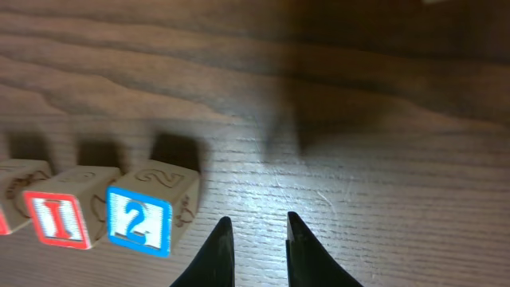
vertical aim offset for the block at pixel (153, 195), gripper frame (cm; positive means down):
-0.8
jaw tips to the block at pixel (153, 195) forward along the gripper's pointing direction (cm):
1.4
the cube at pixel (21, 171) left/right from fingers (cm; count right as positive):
-12.3
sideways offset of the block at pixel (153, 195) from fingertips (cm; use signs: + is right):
-4.0
